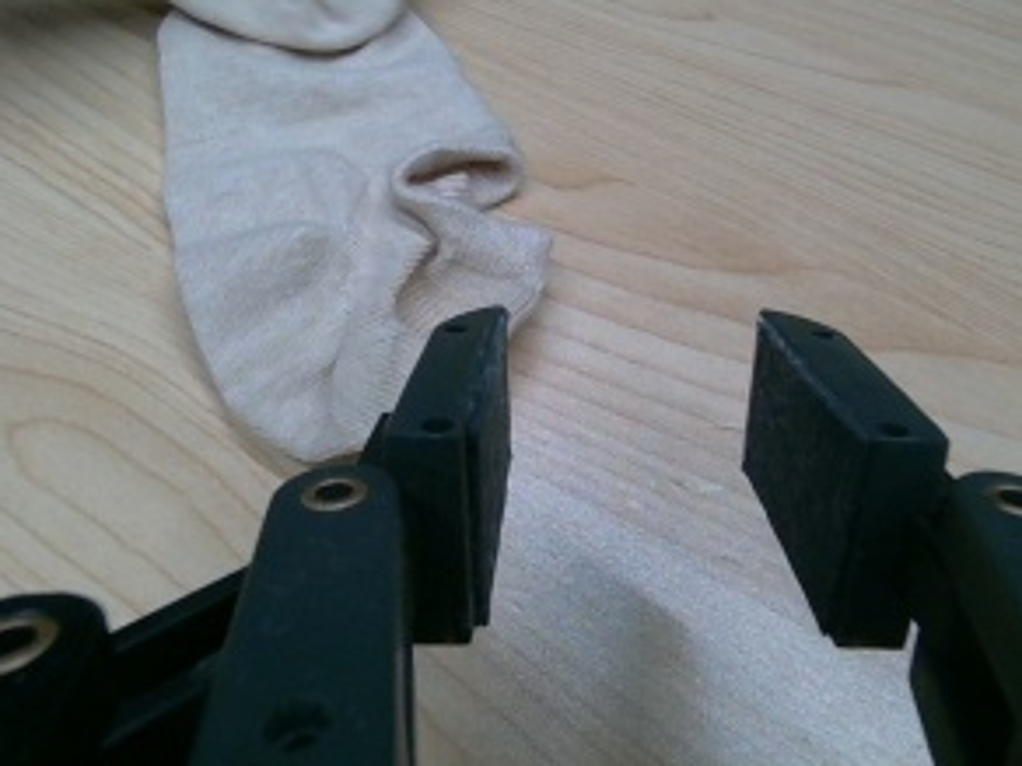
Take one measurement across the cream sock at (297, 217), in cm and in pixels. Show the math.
True span: about 8.3 cm
Opposite edges: (179, 262), (510, 137)
Span in the image = sqrt((510 - 179)^2 + (262 - 137)^2) = 354 px
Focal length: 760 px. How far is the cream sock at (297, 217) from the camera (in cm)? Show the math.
Depth = focal length * true span / span in the image = 760 * 8.3 / 354 = 17.8 cm
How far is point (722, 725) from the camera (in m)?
0.114
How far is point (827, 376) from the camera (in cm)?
8.3
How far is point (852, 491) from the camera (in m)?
0.073
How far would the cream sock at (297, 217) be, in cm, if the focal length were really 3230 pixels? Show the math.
Depth = focal length * true span / span in the image = 3230 * 8.3 / 354 = 75.7 cm
